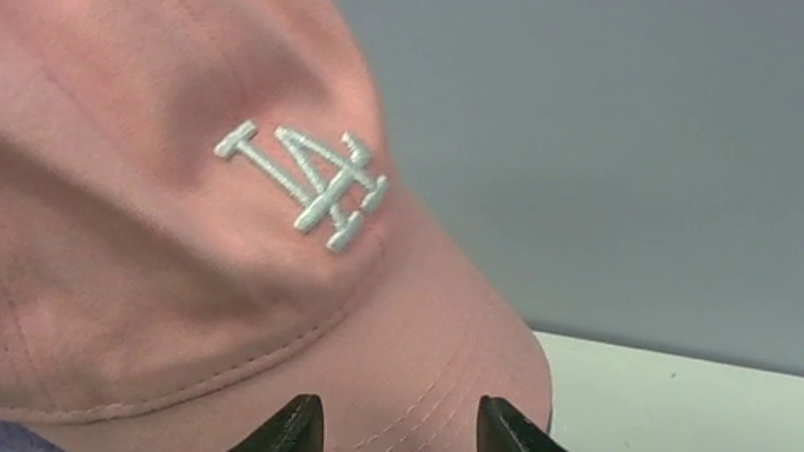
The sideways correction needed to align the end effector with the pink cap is 49 millimeters left.
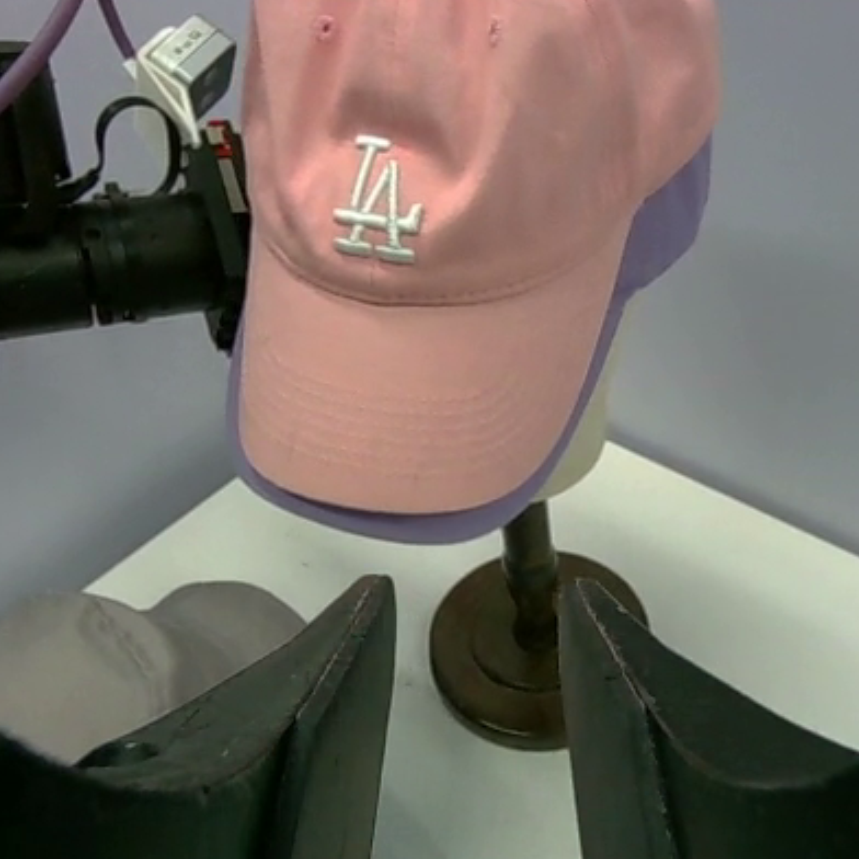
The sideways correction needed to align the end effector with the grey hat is 161 millimeters left.
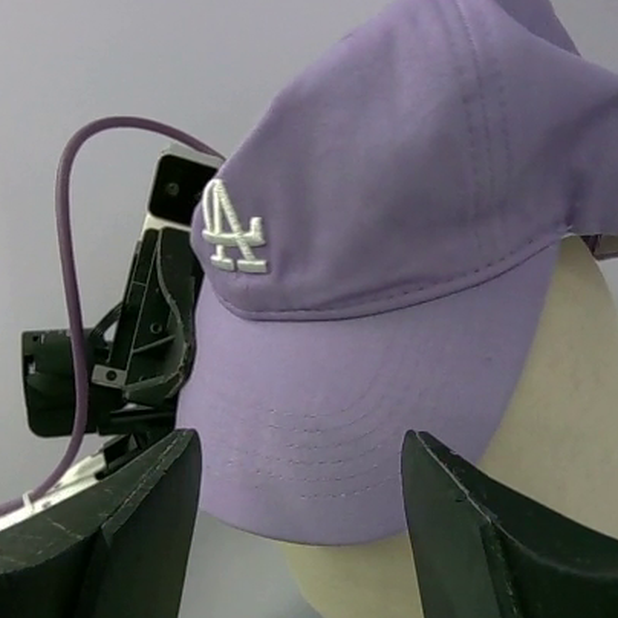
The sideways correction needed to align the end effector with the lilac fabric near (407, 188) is 33 millimeters right.
